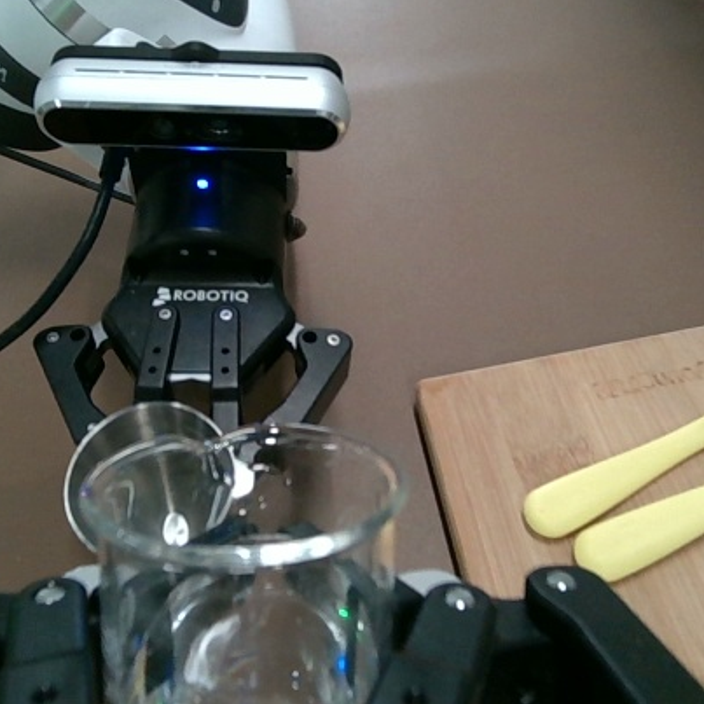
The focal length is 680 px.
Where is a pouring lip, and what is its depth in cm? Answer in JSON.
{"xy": [233, 558], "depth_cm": 10.2}
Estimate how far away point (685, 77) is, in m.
0.51
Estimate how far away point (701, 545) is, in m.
0.28
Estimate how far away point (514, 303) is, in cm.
39.2
